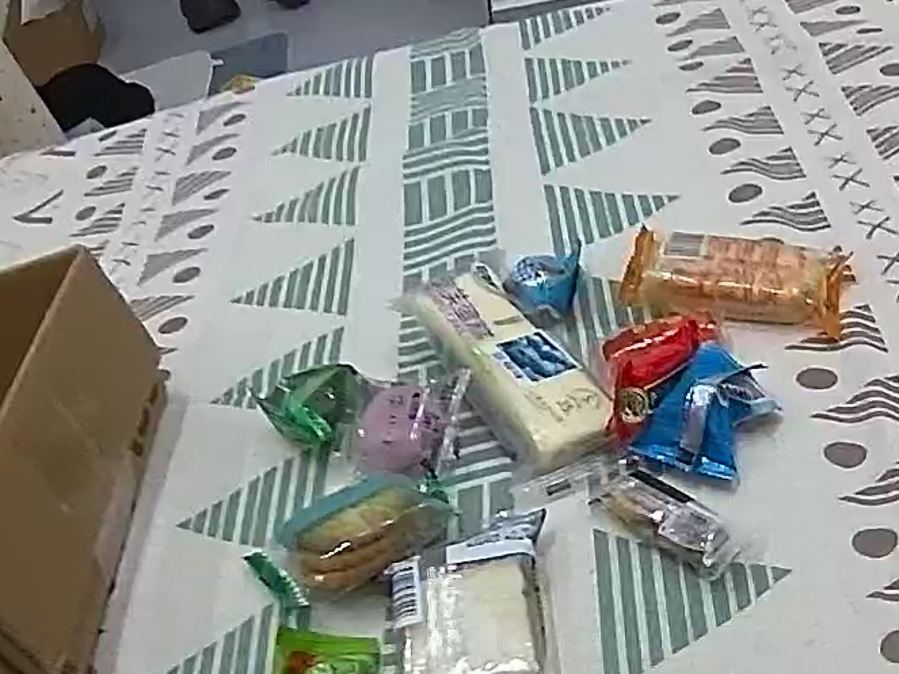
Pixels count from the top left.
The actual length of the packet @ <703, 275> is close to 4.0 inches.
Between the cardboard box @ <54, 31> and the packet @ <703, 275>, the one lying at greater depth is the cardboard box.
